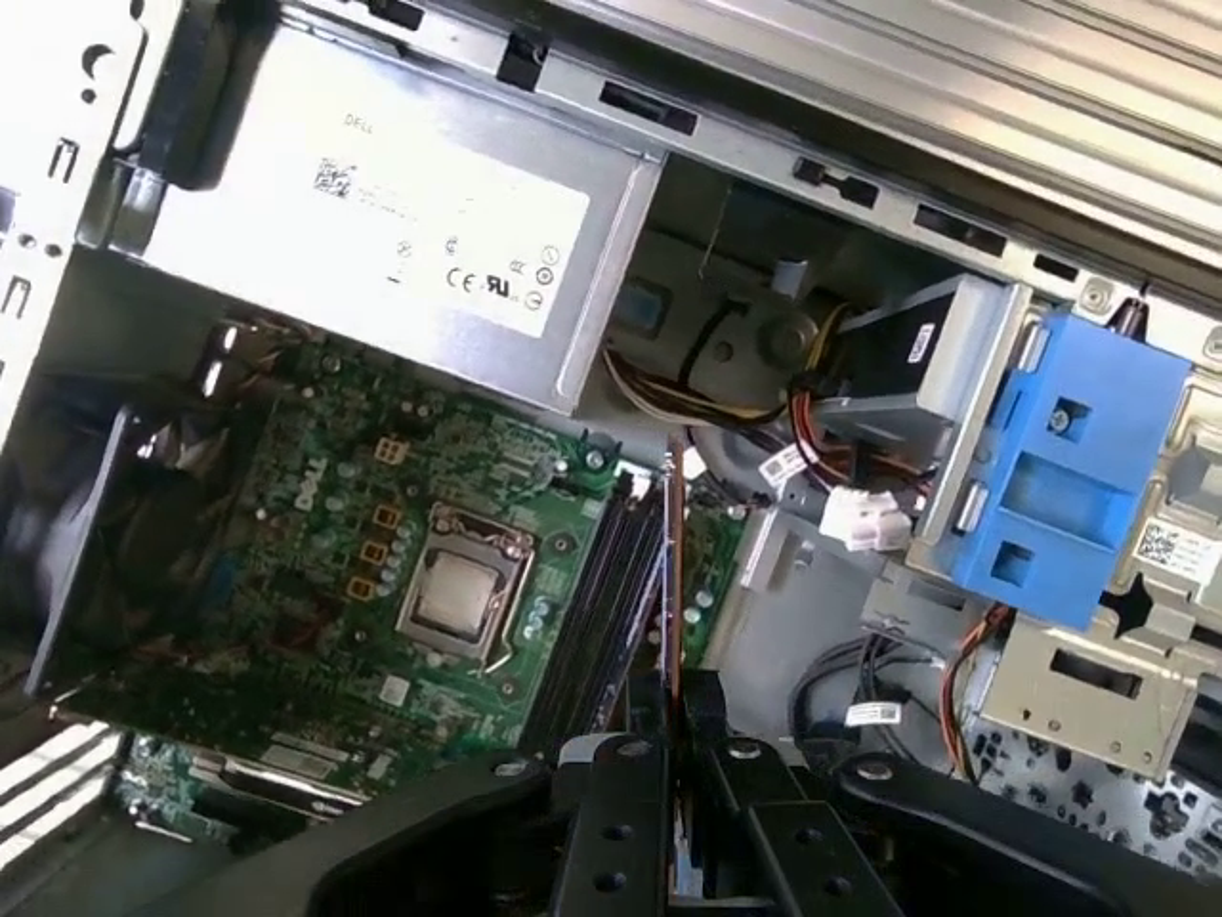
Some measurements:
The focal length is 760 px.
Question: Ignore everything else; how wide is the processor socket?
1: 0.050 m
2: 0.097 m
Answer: 1

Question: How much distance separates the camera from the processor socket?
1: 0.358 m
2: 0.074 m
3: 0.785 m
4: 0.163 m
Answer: 1

